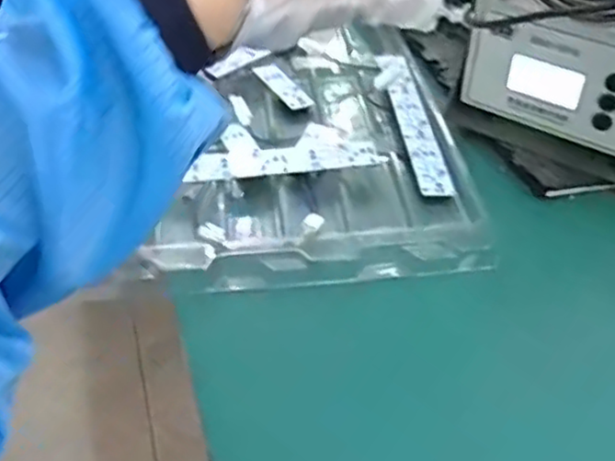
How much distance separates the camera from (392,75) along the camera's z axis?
61.1 centimetres

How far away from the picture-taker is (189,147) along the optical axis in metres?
0.281

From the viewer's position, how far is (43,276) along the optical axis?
298mm

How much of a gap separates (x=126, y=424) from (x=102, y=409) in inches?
2.22

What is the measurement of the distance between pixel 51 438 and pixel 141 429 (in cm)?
15.5

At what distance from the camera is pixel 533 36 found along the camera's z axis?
0.502 meters

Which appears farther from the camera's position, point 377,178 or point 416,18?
point 377,178

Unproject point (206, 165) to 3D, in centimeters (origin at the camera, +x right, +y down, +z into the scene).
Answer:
(-7.3, -4.7, 49.5)

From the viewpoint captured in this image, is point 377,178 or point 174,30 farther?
point 377,178

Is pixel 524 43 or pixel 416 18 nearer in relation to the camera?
pixel 416 18

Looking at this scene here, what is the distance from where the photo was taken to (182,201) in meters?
0.500

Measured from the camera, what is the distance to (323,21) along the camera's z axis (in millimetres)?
302

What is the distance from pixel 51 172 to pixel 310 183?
10.56 inches

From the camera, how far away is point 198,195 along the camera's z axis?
0.496m

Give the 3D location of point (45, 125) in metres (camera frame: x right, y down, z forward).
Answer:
(-0.096, -0.038, 0.250)

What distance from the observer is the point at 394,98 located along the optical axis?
1.915 ft

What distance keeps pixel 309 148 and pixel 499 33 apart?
16.4 centimetres

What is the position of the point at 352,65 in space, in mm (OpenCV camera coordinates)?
(41, -152, 640)

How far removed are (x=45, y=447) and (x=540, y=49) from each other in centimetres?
103.3

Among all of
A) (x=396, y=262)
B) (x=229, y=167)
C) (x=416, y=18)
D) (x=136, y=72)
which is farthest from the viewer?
(x=229, y=167)

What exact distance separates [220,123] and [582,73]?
0.317 m

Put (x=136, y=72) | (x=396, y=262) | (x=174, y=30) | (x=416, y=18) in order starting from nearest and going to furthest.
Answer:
(x=136, y=72)
(x=174, y=30)
(x=416, y=18)
(x=396, y=262)

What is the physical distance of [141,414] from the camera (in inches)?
47.17
